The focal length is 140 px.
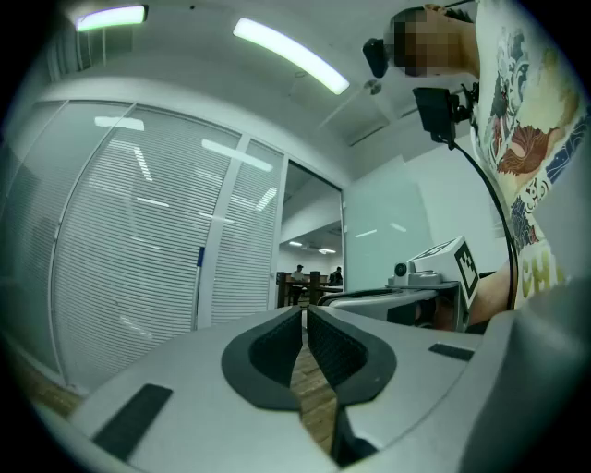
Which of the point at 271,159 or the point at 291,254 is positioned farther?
the point at 291,254

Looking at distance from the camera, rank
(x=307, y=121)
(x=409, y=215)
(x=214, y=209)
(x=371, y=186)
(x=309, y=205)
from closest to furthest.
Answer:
1. (x=214, y=209)
2. (x=409, y=215)
3. (x=371, y=186)
4. (x=307, y=121)
5. (x=309, y=205)

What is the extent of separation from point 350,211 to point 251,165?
1338 millimetres

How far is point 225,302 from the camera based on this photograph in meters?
0.86

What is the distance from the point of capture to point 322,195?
308.3cm

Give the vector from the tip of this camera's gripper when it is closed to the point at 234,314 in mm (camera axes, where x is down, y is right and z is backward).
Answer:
(517, -476, -765)

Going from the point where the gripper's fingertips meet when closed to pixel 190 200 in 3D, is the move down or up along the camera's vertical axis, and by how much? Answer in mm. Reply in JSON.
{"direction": "up", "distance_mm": 309}

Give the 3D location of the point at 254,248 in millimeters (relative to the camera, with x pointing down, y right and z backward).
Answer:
(100, -357, -1082)

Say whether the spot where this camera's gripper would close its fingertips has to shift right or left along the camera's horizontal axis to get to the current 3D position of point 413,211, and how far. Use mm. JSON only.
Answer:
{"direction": "right", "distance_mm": 1132}

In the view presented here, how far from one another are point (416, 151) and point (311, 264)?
4.32m

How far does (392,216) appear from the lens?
1327 mm

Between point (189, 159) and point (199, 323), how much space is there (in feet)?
4.11

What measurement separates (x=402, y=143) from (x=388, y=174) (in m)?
0.89

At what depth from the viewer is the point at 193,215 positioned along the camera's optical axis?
86.1 centimetres

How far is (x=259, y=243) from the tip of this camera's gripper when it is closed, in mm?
1056

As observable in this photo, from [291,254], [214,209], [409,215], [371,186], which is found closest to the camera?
[214,209]

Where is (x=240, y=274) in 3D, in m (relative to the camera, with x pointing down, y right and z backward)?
(0.293, -0.436, -0.973)

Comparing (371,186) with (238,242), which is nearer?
(238,242)

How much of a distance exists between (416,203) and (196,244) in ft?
6.40

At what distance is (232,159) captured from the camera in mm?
1110

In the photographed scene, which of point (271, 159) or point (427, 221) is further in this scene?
point (271, 159)

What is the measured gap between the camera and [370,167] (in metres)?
2.10

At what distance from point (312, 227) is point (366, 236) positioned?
5.682 ft

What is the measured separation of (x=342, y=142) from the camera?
241.3 centimetres

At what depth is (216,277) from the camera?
0.87 m

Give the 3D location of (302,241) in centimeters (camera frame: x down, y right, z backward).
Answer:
(18.9, 10.5, -435.9)

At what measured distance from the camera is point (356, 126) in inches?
86.57
